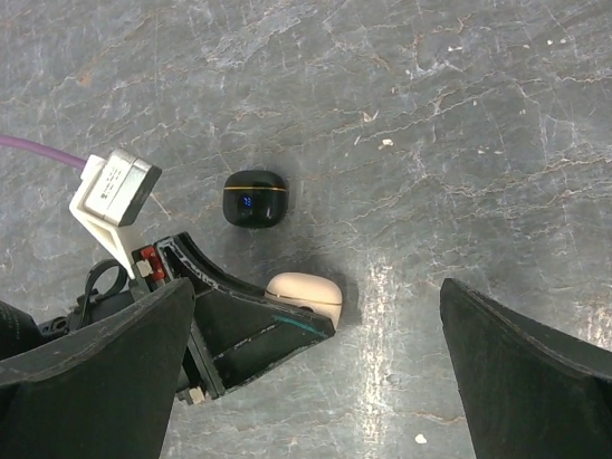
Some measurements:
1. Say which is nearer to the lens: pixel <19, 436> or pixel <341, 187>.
Pixel <19, 436>
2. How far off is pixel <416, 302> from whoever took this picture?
29.3cm
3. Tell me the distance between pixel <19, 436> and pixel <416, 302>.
25.6cm
